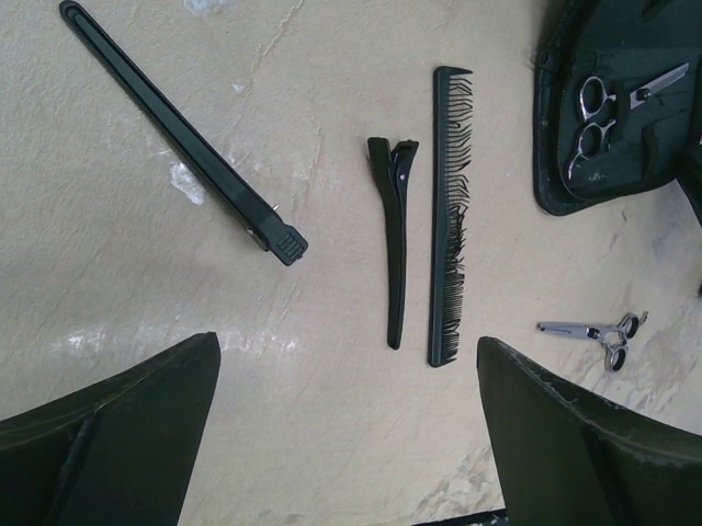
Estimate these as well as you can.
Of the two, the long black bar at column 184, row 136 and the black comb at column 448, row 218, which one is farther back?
That's the black comb.

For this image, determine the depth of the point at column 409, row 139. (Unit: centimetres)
Around 24.4cm.

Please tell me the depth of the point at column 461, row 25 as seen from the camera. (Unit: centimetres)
Depth: 24.7cm.

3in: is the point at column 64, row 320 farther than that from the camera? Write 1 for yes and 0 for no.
1

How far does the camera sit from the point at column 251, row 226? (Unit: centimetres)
About 19.2cm.

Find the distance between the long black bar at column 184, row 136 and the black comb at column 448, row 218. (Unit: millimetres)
Close to 147mm.

